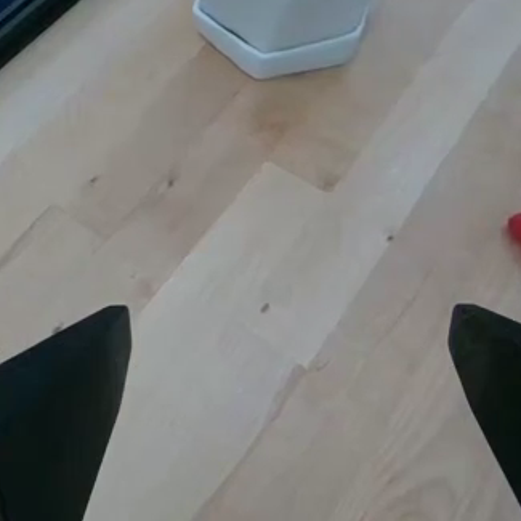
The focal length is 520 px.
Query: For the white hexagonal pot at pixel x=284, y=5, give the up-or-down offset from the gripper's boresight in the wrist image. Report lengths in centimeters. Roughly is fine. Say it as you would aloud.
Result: Up eight centimetres
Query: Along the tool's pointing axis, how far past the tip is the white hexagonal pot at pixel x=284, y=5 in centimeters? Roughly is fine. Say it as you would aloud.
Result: Twenty-four centimetres
